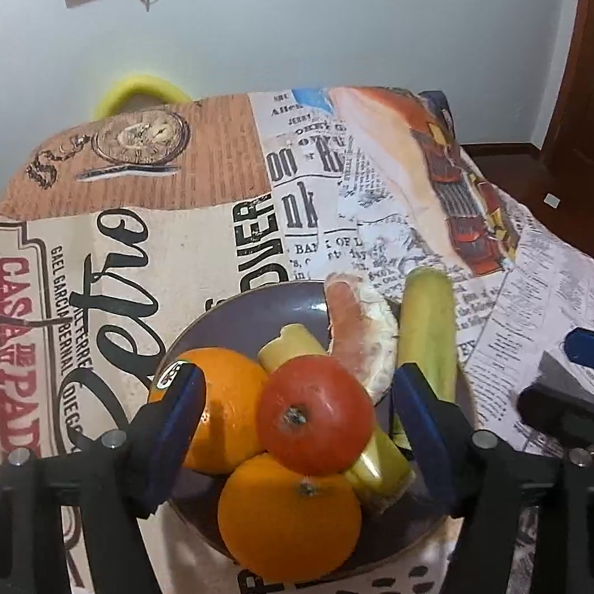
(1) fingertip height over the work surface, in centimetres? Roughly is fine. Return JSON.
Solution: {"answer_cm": 8}
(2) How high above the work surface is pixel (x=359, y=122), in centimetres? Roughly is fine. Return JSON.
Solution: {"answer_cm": 3}
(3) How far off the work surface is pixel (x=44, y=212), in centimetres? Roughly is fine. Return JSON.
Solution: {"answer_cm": 2}
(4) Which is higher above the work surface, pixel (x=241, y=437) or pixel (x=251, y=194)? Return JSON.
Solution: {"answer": "pixel (x=241, y=437)"}
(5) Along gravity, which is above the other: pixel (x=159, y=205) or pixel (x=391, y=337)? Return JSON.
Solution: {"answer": "pixel (x=391, y=337)"}
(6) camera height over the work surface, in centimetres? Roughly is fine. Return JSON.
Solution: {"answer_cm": 20}
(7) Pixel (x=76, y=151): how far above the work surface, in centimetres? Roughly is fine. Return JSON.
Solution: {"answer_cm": 5}
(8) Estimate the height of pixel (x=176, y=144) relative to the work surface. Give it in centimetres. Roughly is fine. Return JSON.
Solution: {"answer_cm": 2}
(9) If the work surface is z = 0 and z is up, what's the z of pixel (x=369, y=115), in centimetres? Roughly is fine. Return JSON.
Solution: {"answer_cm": 3}
